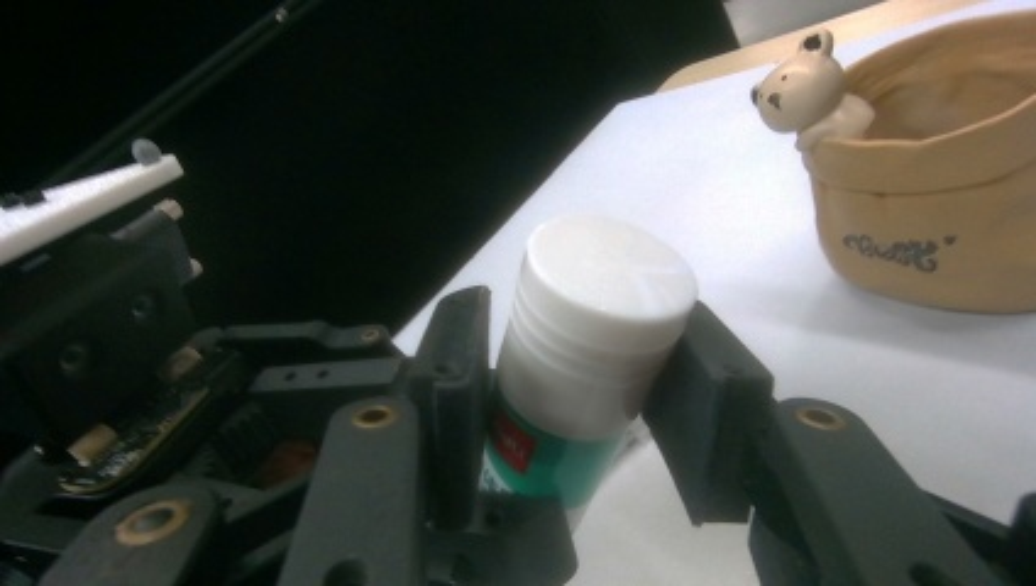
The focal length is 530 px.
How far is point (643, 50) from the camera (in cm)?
122.7
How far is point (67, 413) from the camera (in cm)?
11.5
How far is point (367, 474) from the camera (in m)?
0.059
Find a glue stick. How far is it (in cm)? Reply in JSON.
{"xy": [607, 294], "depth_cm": 7.5}
